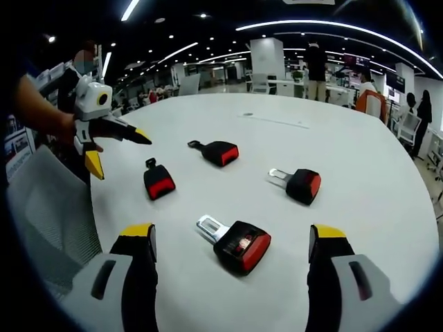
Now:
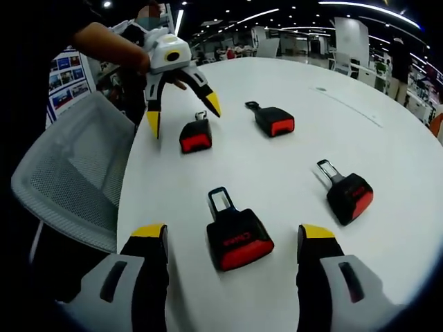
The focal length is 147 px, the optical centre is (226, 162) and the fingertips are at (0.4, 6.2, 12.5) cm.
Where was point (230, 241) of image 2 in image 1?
[240, 247]
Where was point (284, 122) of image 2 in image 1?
[231, 150]
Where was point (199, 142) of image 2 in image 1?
[164, 186]
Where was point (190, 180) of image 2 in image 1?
[170, 221]
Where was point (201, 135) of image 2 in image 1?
[165, 180]
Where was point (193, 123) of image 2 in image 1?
[149, 171]
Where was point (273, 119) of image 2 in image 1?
[221, 151]
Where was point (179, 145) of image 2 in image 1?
[146, 194]
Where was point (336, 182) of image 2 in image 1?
[288, 180]
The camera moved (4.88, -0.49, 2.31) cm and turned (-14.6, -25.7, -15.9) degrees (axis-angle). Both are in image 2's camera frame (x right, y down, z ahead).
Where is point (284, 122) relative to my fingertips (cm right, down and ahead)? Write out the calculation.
In image 1: (231, 150)
Lens distortion: too large to triangulate
Depth by eye: about 22.2 cm
Right of the camera: about 9.6 cm
Down from the camera: about -6.7 cm
From the fingertips = (right, down, depth) - fingertips = (9.6, -6.7, 22.2) - (0.4, 6.2, 12.5) = (9.2, -12.9, 9.7) cm
Is that point where the fingertips would close? no
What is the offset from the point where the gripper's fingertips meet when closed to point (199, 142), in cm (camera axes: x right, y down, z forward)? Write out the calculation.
In image 1: (164, 186)
Lens distortion: too large to triangulate
Depth by eye: about 23.3 cm
Right of the camera = (x - centre x) * depth / focal length = (199 - 226) * 23.3 / 147 = -4.3 cm
Down from the camera = (y - centre y) * depth / focal length = (142 - 162) * 23.3 / 147 = -3.2 cm
From the fingertips = (right, down, depth) - fingertips = (-4.3, -3.2, 23.3) - (0.4, 6.2, 12.5) = (-4.7, -9.4, 10.8) cm
Is that point where the fingertips would close? no
